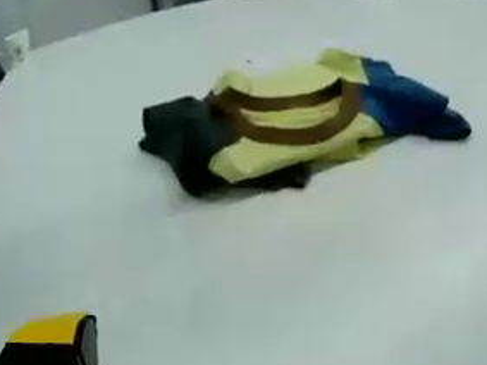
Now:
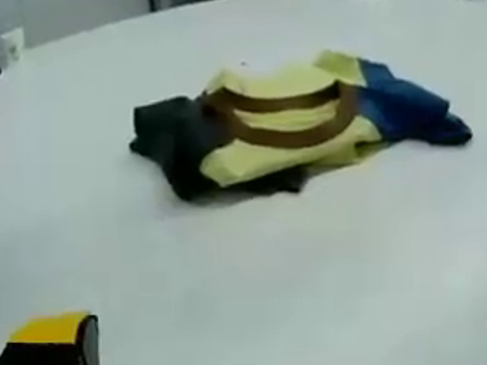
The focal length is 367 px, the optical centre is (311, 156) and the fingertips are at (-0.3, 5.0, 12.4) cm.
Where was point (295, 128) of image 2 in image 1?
[299, 125]
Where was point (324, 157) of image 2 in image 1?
[327, 153]
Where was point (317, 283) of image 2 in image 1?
[322, 274]
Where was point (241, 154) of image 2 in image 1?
[248, 151]
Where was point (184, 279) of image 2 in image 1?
[195, 273]
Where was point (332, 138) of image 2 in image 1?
[336, 135]
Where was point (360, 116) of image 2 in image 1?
[362, 113]
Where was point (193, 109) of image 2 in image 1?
[201, 108]
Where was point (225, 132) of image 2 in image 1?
[232, 131]
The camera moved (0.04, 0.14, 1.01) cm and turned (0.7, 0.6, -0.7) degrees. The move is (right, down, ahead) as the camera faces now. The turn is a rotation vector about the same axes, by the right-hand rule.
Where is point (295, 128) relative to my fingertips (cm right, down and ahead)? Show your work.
Same point in image 1: (299, 125)
Lens distortion: small
With the camera's turn undone = (299, 125) rotated by (-0.7, -0.6, 0.7) degrees = (296, 129)
Shift in x = 296 - 295 = 1 px, too small to triangulate
Depth by eye ~ 32.3 cm
Right of the camera = (x - centre x) * depth / focal length = (295 - 311) * 32.3 / 367 = -1.4 cm
Down from the camera = (y - centre y) * depth / focal length = (128 - 156) * 32.3 / 367 = -2.5 cm
Offset = (right, down, depth) - fingertips = (-1.4, -2.5, 32.3) - (-0.3, 5.0, 12.4) = (-1.1, -7.5, 19.9) cm
Between the fingers? no
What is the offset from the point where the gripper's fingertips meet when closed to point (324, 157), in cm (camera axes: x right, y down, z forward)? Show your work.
Same point in image 1: (327, 153)
Lens distortion: small
With the camera's turn undone = (327, 153) rotated by (-0.7, -0.6, 0.7) degrees = (323, 158)
Shift in x = 323 - 324 = -1 px, too small to triangulate
Depth by eye ~ 32.0 cm
Right of the camera = (x - centre x) * depth / focal length = (324 - 311) * 32.0 / 367 = 1.1 cm
Down from the camera = (y - centre y) * depth / focal length = (157 - 156) * 32.0 / 367 = 0.1 cm
Offset = (right, down, depth) - fingertips = (1.1, 0.1, 32.0) - (-0.3, 5.0, 12.4) = (1.4, -4.9, 19.6) cm
Between the fingers? no
